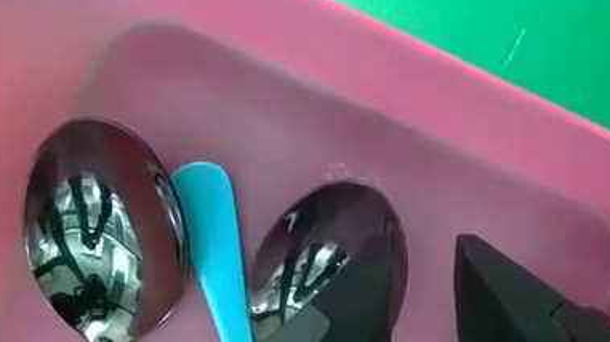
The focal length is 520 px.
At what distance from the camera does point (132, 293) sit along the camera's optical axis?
0.443 feet

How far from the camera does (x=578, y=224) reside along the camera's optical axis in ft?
0.510

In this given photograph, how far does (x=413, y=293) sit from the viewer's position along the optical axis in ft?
0.518

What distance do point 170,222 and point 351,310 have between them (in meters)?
0.078

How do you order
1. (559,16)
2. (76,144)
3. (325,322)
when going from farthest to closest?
(559,16), (76,144), (325,322)

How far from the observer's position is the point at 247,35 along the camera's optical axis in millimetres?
151

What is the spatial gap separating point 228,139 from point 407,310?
0.075 m

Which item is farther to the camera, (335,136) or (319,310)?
(335,136)

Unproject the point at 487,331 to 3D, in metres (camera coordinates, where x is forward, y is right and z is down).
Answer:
(0.084, 0.031, 0.027)

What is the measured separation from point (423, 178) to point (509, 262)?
7.1cm

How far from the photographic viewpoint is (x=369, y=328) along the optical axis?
2.61 inches

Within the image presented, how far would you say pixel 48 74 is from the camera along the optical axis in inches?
5.66

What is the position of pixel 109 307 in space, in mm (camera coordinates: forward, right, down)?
(135, -48, 34)

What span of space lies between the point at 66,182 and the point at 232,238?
0.148ft

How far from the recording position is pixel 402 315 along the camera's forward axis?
158 mm

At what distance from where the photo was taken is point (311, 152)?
15.7cm

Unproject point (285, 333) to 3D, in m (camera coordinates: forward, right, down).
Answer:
(0.065, -0.002, 0.020)

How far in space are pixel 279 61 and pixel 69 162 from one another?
0.202 ft

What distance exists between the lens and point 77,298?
0.134m

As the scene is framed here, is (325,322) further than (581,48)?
No

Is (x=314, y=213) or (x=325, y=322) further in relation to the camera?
(x=314, y=213)

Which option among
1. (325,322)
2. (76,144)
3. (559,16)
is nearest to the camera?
(325,322)

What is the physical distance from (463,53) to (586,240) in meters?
0.072
